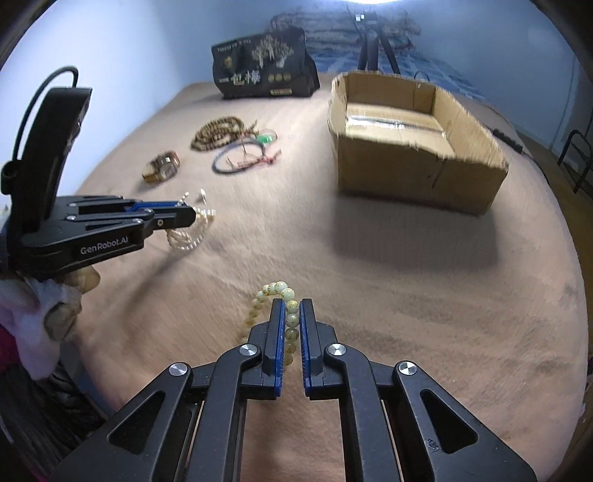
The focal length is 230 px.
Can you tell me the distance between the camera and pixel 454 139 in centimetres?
22.8

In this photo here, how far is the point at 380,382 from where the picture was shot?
0.209 ft

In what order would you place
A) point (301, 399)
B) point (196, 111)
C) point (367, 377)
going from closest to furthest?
point (367, 377), point (301, 399), point (196, 111)

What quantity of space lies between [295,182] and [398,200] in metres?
0.106

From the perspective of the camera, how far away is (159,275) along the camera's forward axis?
19.2 cm

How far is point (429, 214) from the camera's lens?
0.604ft

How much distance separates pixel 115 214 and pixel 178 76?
74.5cm

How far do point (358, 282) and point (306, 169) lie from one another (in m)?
0.140

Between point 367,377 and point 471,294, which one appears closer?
point 367,377

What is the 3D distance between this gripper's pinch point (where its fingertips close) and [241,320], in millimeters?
52

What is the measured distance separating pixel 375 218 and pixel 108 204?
234 millimetres

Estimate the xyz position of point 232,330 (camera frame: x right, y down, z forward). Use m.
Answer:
(-0.043, 0.062, 0.155)

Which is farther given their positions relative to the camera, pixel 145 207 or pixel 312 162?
pixel 312 162

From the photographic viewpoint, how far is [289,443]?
0.106m

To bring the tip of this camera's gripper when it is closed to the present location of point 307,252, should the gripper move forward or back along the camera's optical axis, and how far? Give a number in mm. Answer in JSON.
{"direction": "forward", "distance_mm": 53}

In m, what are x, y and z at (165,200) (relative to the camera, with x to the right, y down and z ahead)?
(-0.160, -0.059, 0.255)

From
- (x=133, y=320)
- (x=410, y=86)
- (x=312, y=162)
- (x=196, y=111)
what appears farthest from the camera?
(x=196, y=111)

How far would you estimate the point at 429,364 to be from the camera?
0.392ft

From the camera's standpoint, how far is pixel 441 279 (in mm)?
150

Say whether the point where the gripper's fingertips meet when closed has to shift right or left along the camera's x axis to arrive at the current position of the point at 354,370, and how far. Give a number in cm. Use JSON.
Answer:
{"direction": "right", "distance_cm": 2.0}

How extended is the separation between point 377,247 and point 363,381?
131 mm

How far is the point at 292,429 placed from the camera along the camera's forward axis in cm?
11.2

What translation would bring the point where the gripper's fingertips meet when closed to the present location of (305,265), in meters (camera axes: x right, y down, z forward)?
(0.009, -0.022, 0.047)

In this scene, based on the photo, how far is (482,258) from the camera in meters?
0.151

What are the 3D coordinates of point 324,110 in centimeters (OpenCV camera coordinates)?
(5.4, -22.8, 33.2)

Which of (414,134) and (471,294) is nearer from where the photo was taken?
(471,294)

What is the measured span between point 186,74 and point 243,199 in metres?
0.718
